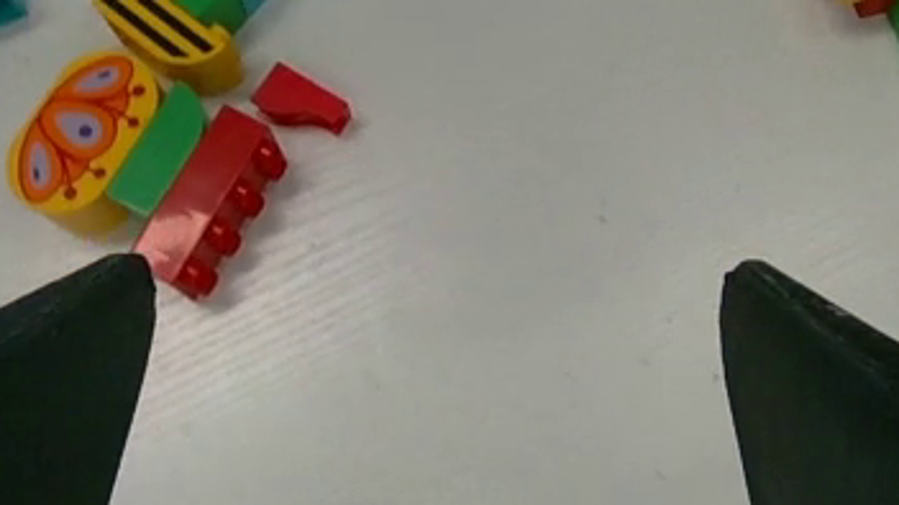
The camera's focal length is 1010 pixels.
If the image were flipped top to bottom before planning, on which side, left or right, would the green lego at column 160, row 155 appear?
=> left
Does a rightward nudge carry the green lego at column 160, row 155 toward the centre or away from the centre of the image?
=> toward the centre
